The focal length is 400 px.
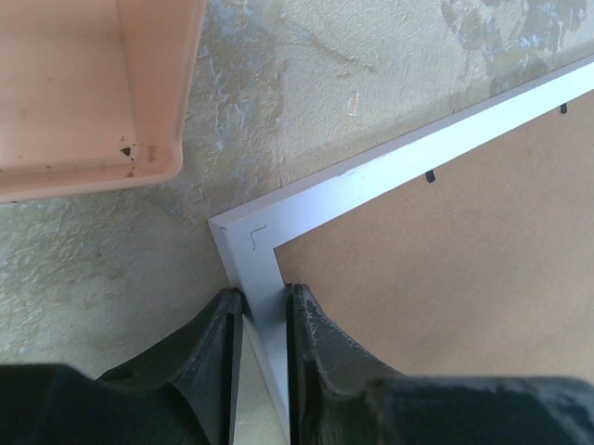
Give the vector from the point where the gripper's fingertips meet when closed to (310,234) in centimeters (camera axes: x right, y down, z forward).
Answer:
(1.7, -2.2, 0.7)

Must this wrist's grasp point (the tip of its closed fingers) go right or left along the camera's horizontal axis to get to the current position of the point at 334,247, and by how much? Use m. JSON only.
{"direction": "right", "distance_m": 0.026}

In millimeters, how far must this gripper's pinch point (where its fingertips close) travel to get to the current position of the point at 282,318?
12

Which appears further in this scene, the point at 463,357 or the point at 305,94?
the point at 463,357

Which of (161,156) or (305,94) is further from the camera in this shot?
(305,94)

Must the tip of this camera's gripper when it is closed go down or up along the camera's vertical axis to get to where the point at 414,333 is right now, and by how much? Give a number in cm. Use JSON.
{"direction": "down", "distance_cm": 2.8}

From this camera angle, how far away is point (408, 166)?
171 millimetres

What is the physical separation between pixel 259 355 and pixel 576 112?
0.231 metres

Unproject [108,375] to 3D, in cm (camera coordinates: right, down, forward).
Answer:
(-3.5, 2.8, 7.2)

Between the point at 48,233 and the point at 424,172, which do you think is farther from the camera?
the point at 424,172

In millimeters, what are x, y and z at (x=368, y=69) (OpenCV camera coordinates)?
(30, -63, 166)

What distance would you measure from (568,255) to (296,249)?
0.692ft

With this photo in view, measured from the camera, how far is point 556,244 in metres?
0.253

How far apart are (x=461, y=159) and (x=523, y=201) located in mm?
62

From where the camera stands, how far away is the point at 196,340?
91 mm

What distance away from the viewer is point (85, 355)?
0.127 metres

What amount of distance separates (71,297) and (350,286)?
0.344ft

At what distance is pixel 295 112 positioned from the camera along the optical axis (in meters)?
0.151

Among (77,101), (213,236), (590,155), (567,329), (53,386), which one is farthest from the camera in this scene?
(567,329)

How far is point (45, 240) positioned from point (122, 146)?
0.036 m

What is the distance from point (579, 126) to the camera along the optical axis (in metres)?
0.243

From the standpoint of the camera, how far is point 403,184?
0.175 m

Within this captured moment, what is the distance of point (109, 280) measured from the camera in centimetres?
12.7

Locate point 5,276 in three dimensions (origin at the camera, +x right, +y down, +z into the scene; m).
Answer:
(-0.084, 0.016, 0.112)

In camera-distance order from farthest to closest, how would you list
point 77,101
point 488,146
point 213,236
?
point 488,146 > point 213,236 > point 77,101

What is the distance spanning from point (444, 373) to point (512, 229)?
88mm

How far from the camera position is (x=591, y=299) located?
29.4 cm
